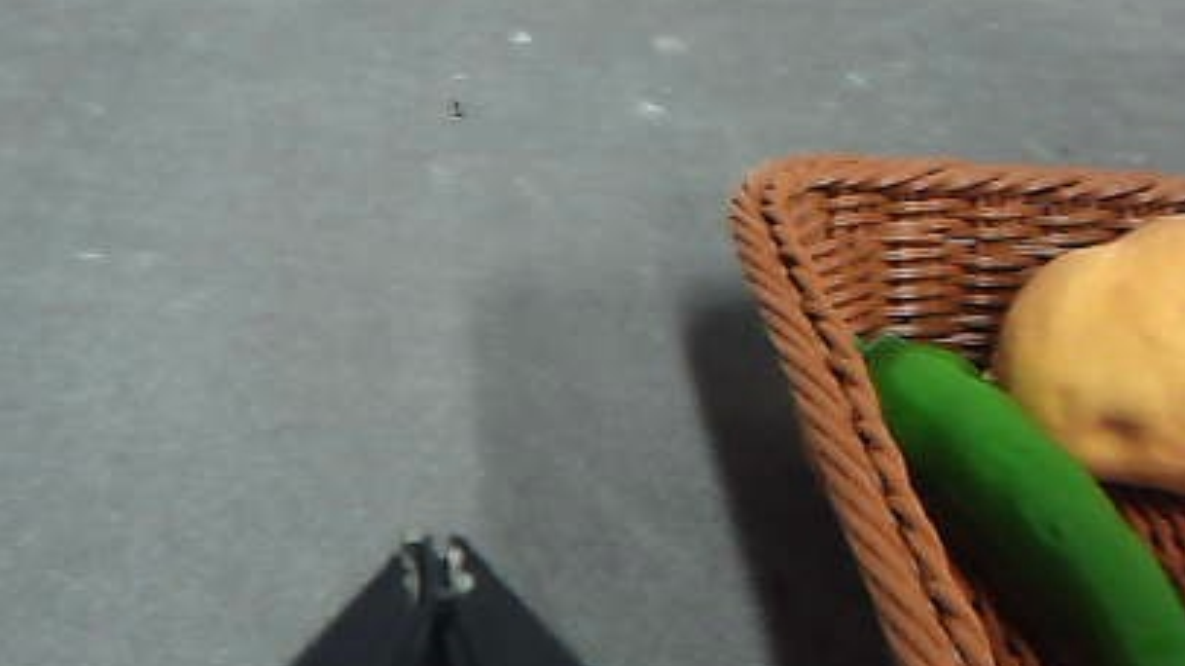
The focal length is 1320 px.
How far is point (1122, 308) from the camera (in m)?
0.30
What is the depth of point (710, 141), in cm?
51.2
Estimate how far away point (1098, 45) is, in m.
0.63
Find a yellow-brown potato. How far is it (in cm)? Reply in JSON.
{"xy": [1177, 349], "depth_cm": 29.3}
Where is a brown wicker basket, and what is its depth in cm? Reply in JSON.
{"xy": [859, 246], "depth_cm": 35.7}
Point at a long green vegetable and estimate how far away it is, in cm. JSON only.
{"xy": [1066, 568], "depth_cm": 26.6}
